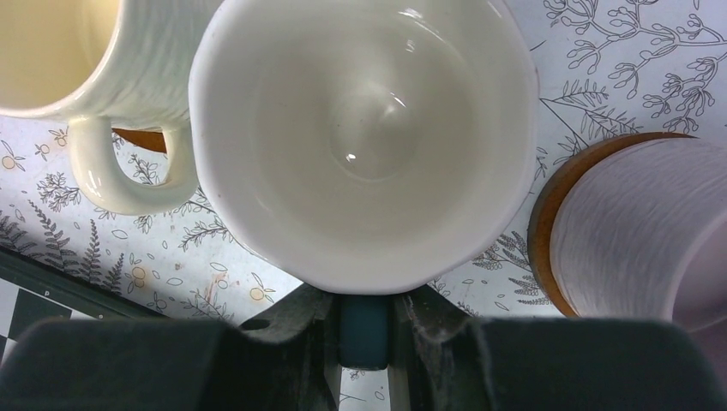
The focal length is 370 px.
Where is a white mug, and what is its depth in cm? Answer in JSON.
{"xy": [364, 98], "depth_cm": 11.6}
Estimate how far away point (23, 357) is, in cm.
3.2
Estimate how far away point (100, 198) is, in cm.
13.9
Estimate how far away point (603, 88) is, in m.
0.188
